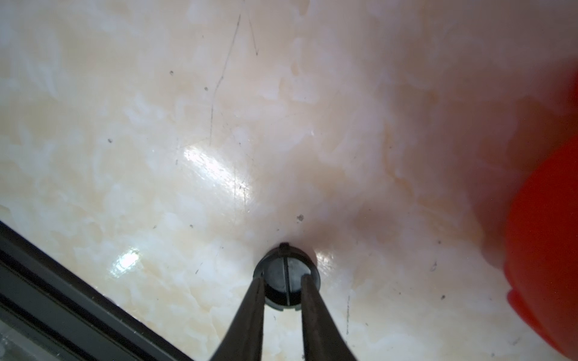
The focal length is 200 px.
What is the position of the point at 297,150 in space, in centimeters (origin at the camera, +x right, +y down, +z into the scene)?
(0.8, -1.1, 10.0)

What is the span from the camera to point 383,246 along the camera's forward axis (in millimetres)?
107

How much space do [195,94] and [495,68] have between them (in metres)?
0.134

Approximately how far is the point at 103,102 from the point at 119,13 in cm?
4.0

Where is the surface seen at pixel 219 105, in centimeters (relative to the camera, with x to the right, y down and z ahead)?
(-3.0, -3.1, 9.8)

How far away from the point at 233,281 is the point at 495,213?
0.141 meters

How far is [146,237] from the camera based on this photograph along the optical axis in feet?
0.382

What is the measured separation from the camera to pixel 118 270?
0.402ft

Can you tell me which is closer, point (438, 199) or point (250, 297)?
point (250, 297)

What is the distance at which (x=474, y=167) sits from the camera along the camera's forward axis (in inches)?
3.77

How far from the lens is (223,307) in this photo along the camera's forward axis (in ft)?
0.403

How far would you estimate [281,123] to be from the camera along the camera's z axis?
0.321 ft

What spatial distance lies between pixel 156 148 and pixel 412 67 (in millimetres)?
128

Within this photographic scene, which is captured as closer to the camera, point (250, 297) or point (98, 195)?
point (250, 297)

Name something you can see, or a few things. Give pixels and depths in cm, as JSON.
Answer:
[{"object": "small ribbed plug", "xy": [286, 265], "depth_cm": 10.8}]

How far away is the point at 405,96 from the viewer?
91 mm

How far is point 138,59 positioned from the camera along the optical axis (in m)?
0.096
